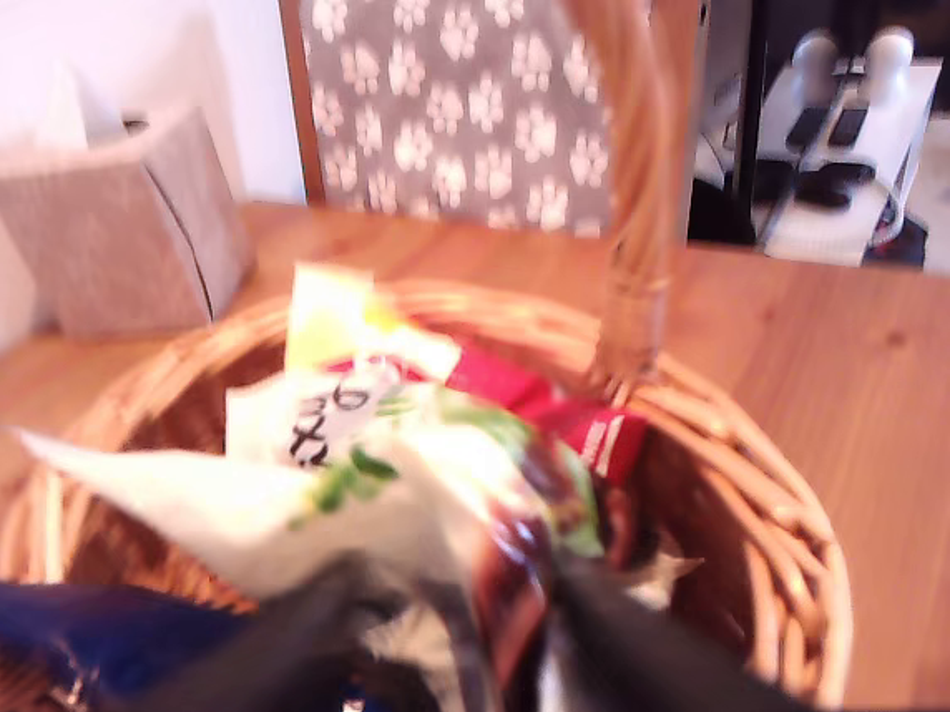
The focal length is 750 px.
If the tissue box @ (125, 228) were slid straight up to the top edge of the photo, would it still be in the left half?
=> yes
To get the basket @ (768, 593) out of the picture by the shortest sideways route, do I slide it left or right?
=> right
